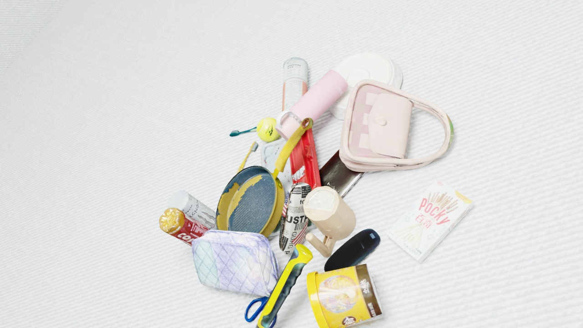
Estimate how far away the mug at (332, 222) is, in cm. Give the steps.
Endpoints: (306, 195), (348, 236)
Physical span: about 12.2 cm
Span in pixels = sqrt((348 - 306)^2 + (236 - 195)^2) = 59 px
Focal length: about 420 px
Depth = focal length * physical span / span in pixels = 420 * 12.2 / 59 = 86.8 cm
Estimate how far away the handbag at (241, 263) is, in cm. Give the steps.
Endpoints: (193, 262), (277, 262)
Physical span: about 18.1 cm
Span in pixels = 277 - 193 = 84 px
Depth = focal length * physical span / span in pixels = 420 * 18.1 / 84 = 90.5 cm
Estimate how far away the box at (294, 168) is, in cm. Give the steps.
Endpoints: (275, 140), (287, 193)
Physical span: about 13.3 cm
Span in pixels = sqrt((287 - 275)^2 + (193 - 140)^2) = 54 px
Depth = focal length * physical span / span in pixels = 420 * 13.3 / 54 = 103.4 cm
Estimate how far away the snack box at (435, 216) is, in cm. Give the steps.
Endpoints: (457, 191), (402, 249)
Physical span: about 15.8 cm
Span in pixels = sqrt((457 - 402)^2 + (249 - 191)^2) = 80 px
Depth = focal length * physical span / span in pixels = 420 * 15.8 / 80 = 83.0 cm
